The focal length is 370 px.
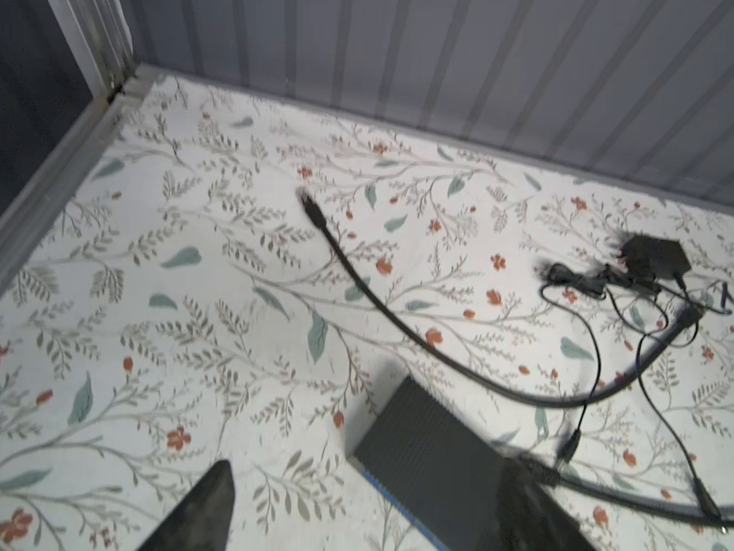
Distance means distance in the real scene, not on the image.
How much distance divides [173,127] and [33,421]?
27.1 cm

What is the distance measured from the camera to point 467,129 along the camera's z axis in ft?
1.558

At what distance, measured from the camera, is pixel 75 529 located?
22.1cm

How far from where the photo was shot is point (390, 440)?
0.817ft

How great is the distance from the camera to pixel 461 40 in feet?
1.277

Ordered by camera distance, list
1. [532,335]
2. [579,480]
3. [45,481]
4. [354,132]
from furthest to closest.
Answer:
[354,132], [532,335], [579,480], [45,481]

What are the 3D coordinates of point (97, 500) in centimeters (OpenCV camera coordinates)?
(-16.4, 12.8, 22.9)

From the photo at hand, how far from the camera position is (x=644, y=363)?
1.106 feet

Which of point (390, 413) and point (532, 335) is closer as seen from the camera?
point (390, 413)

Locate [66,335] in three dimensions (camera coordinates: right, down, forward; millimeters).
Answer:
(-218, 40, 269)

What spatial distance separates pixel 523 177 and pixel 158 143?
1.310ft

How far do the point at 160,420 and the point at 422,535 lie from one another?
0.189 meters

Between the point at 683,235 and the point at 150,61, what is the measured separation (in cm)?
67.1

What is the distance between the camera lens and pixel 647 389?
0.332m

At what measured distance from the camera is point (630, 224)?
1.416 feet

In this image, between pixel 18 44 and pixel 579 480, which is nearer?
pixel 579 480

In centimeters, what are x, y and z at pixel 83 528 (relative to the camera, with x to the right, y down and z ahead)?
(-16.8, 13.9, 22.1)

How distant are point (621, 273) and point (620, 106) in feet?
0.602

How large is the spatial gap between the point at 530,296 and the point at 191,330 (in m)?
0.300

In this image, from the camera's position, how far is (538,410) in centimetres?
30.6

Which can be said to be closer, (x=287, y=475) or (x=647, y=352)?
(x=287, y=475)

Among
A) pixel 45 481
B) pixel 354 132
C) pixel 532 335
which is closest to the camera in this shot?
pixel 45 481

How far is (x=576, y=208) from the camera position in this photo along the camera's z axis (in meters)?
0.430
